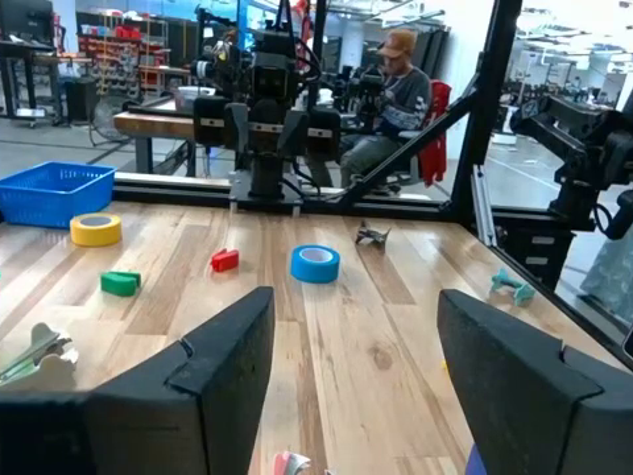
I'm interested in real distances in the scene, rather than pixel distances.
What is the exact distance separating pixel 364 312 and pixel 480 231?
0.368 metres

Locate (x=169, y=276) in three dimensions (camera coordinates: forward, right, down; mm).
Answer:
(511, -175, 47)

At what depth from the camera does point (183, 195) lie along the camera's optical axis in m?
0.757

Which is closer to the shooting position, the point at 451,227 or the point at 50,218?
the point at 50,218

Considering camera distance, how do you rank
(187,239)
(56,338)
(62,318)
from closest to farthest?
1. (56,338)
2. (62,318)
3. (187,239)

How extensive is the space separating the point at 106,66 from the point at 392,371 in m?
3.994

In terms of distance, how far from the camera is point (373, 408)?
1.126 feet

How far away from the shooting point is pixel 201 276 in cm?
51.9

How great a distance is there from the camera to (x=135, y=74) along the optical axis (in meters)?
3.522

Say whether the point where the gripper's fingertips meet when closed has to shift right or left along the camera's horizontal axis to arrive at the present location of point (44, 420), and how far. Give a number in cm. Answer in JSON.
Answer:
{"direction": "left", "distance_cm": 3.4}

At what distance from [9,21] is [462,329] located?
4.848 meters

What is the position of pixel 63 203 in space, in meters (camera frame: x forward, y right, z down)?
(0.597, -0.353, -0.047)

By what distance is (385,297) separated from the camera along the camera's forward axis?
0.516 m

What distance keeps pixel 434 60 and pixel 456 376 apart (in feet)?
13.149

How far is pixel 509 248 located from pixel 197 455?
88.6cm

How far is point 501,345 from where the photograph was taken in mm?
76

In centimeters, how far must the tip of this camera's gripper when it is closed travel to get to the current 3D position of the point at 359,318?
36.4

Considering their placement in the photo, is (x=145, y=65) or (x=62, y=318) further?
(x=145, y=65)

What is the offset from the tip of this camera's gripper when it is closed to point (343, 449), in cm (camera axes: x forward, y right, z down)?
(19.4, 0.8, 13.2)

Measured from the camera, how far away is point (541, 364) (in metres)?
0.067

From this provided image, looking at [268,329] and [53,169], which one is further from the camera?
[53,169]

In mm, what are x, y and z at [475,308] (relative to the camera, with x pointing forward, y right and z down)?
(92, 34, 15)

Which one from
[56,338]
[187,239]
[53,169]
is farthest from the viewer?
[53,169]

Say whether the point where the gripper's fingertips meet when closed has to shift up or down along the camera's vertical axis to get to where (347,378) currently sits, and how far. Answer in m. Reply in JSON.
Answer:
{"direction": "down", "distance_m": 0.104}

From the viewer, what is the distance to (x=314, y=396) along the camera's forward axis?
349 mm

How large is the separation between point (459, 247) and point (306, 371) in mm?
417

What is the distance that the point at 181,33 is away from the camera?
3289 millimetres
